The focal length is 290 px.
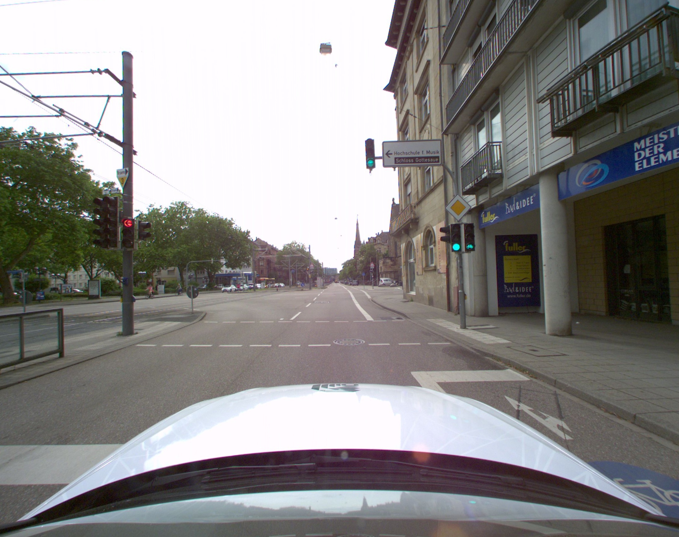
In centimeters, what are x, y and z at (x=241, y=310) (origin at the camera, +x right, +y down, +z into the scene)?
(-526, 221, 1507)

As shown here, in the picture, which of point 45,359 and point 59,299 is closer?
point 45,359

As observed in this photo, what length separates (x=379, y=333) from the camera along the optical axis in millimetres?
7915

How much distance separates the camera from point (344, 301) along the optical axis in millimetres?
21839

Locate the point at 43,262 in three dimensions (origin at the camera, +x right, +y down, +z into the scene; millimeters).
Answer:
(-54718, -1082, 51372)

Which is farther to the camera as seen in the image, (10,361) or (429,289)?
(429,289)

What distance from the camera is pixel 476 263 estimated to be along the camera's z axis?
1074cm

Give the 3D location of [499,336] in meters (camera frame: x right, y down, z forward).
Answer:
(3.93, 1.65, 7.18)

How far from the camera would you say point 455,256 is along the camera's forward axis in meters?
11.4

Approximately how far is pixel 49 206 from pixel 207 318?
26.6m

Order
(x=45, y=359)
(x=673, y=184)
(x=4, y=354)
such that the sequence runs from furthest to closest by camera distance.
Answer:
(x=673, y=184)
(x=4, y=354)
(x=45, y=359)

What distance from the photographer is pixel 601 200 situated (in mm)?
9856

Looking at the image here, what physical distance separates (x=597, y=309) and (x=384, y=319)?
7184 millimetres

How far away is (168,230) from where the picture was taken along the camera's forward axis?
6946cm

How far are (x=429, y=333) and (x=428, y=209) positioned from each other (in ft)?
27.6

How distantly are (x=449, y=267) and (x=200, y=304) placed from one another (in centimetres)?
1611

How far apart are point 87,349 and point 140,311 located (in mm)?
10987

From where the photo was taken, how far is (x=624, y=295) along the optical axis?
9756 millimetres

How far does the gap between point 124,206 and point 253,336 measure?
5.11 metres

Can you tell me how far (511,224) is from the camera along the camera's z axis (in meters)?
10.9

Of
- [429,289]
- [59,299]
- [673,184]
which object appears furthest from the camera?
[59,299]

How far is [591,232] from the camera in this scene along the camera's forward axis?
10252 millimetres

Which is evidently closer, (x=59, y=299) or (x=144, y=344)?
(x=144, y=344)
